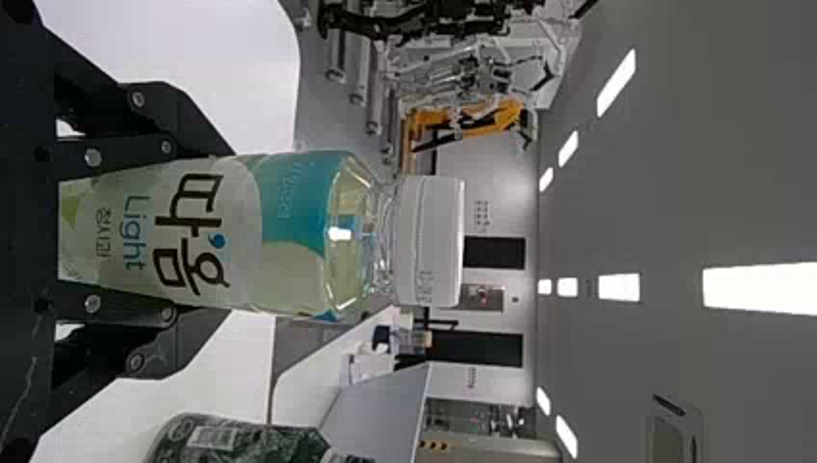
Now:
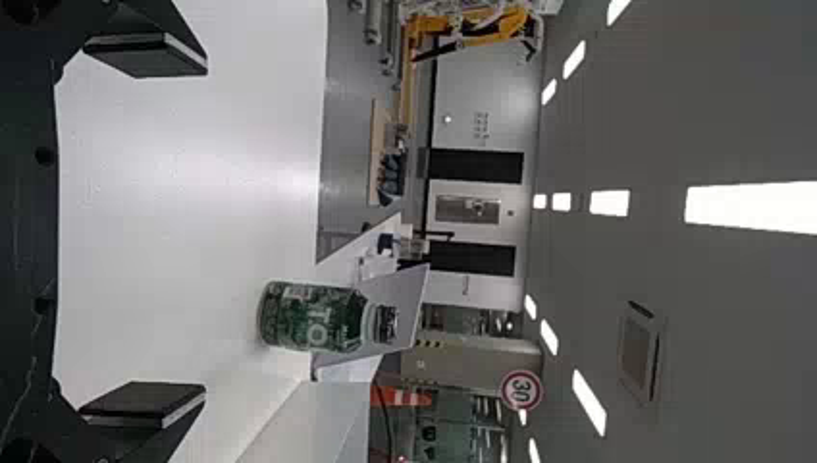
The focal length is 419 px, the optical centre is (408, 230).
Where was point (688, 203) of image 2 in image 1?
[705, 286]
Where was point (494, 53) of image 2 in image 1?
[492, 146]
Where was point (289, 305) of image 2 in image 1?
[195, 462]
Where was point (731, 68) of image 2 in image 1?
[728, 151]
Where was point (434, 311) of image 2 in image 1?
[439, 406]
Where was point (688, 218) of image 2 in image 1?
[707, 303]
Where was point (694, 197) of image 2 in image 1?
[711, 280]
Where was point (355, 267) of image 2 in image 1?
[345, 365]
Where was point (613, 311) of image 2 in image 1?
[636, 407]
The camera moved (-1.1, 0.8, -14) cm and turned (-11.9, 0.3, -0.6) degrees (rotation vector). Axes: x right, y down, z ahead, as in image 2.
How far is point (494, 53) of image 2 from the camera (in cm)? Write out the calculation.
Match in image 1: (492, 146)
Lens distortion: small
Without the rotation = (492, 146) rotated by (11.9, -0.3, 0.6) degrees = (497, 51)
Disparity in x = 497 - 494 = 3 px, too small to triangulate
Estimated depth ≈ 881.7 cm
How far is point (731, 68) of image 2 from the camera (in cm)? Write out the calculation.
Match in image 1: (728, 151)
Lens distortion: small
Without the rotation = (728, 151) rotated by (11.9, -0.3, 0.6) degrees = (746, 60)
Disparity in x = 746 - 731 = 15 px
Pixels from centre = 746 - 408 = 338 px
Depth = (focal length × move right - pixels from centre × move ahead) / disparity = (419 × (-1.1) - 338 × (-14)) / 15 = (-460.9 - (-4732)) / 15 = 4271.1 / 15 = 284.7 cm
